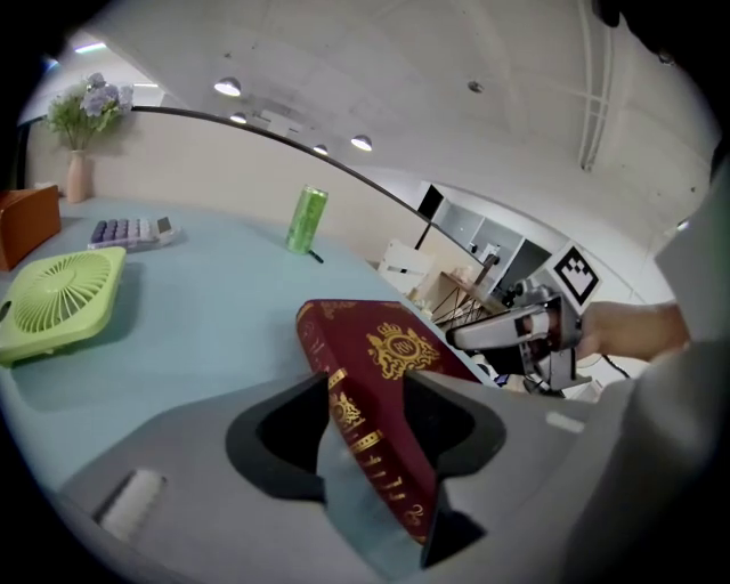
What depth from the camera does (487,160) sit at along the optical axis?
2.312 m

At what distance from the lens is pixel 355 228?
27.40 inches

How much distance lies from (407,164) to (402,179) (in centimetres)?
61.3

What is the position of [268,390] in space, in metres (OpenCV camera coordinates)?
(-0.049, 0.052, 0.073)

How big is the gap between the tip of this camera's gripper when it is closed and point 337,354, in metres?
0.036

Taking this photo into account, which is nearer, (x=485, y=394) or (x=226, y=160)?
(x=485, y=394)

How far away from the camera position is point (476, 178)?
2.557 meters

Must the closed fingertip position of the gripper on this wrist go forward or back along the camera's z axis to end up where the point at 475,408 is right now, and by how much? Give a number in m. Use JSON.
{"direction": "back", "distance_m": 0.057}

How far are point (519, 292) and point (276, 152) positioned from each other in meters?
0.639

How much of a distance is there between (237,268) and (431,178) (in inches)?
163.68

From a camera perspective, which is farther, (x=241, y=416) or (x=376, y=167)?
(x=376, y=167)

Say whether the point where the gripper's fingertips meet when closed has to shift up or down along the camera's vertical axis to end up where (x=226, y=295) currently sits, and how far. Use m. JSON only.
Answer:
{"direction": "up", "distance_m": 0.044}

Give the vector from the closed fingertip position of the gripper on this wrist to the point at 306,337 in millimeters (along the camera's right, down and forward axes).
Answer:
(-64, -7, 43)

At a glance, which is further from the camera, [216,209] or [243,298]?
[216,209]

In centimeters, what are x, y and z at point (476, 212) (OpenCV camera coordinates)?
(318.5, -218.3, 424.2)

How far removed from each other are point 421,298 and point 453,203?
477.0 centimetres

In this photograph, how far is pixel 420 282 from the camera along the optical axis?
0.903 m

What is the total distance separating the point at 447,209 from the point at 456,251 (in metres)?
4.461

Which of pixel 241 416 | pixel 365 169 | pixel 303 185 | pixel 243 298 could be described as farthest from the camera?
pixel 365 169

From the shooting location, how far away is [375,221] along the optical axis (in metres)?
0.736

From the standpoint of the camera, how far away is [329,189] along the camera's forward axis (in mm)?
542

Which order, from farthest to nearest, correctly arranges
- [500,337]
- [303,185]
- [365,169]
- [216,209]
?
[365,169] > [303,185] > [216,209] > [500,337]

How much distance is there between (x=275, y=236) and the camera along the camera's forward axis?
401 mm

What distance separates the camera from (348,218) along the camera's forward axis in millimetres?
651

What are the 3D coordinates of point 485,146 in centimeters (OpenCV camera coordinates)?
(222.1, -264.0, 225.9)

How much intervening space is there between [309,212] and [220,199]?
1.039 ft

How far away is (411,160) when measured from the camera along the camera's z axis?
3.503m
